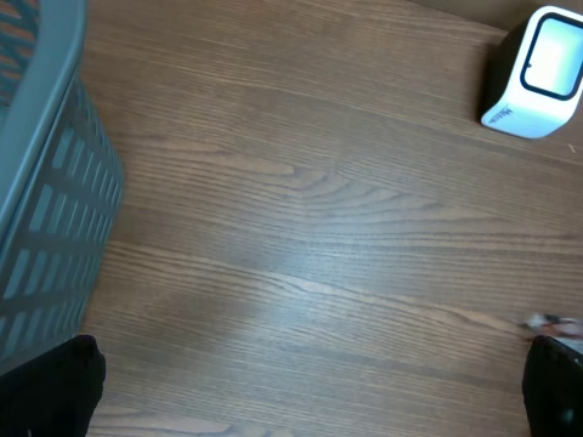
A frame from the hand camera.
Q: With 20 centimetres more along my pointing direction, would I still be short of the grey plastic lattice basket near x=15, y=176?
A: no
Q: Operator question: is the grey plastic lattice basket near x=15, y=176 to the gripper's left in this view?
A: yes
